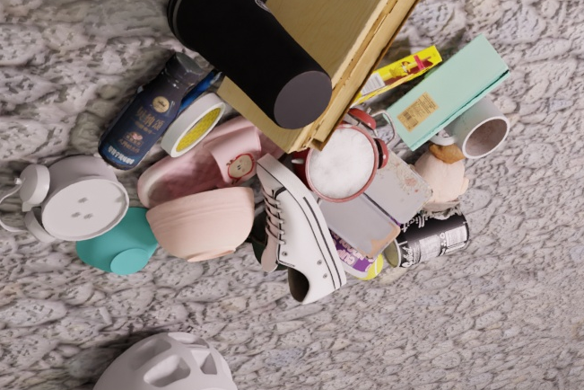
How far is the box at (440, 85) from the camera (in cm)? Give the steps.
Opposite edges: (396, 133), (498, 53)
True span across the line of sight: about 18.8 cm
Span in pixels = sqrt((498 - 396)^2 + (133 - 53)^2) = 130 px
Focal length: about 820 px
Depth = focal length * true span / span in pixels = 820 * 18.8 / 130 = 118.6 cm
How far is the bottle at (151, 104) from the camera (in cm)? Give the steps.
Opposite edges: (192, 58), (107, 163)
True span across the line of sight: about 16.1 cm
Span in pixels = sqrt((192 - 107)^2 + (163 - 58)^2) = 135 px
Depth = focal length * true span / span in pixels = 820 * 16.1 / 135 = 97.8 cm
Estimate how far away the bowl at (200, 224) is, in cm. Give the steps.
Opposite edges: (149, 226), (254, 202)
True span across the line of sight: about 14.6 cm
Span in pixels = sqrt((254 - 149)^2 + (226 - 202)^2) = 108 px
Depth = focal length * true span / span in pixels = 820 * 14.6 / 108 = 110.9 cm
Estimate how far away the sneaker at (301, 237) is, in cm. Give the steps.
Opposite edges: (261, 157), (317, 300)
True span across the line of sight: about 21.2 cm
Span in pixels = sqrt((317 - 261)^2 + (300 - 157)^2) = 154 px
Depth = focal length * true span / span in pixels = 820 * 21.2 / 154 = 112.9 cm
